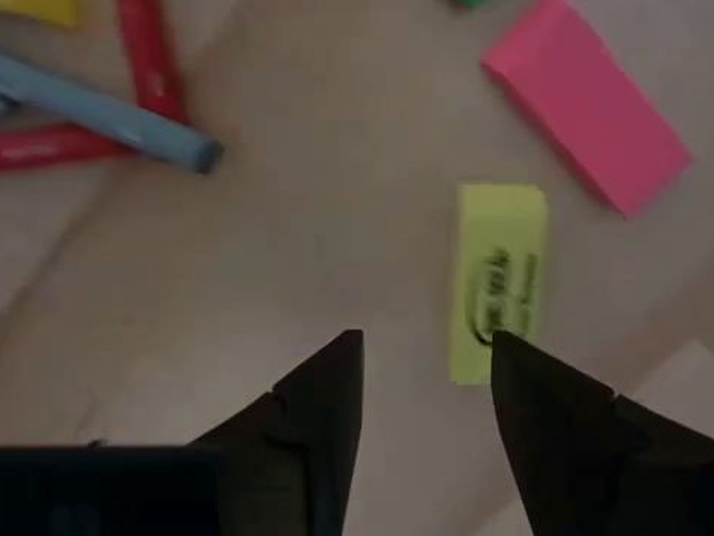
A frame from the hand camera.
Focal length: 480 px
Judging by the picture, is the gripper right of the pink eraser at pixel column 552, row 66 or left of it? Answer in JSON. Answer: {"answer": "left"}
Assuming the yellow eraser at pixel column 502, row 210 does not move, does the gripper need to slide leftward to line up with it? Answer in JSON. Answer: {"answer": false}
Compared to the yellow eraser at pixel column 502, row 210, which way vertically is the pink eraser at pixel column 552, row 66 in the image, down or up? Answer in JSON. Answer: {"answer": "up"}
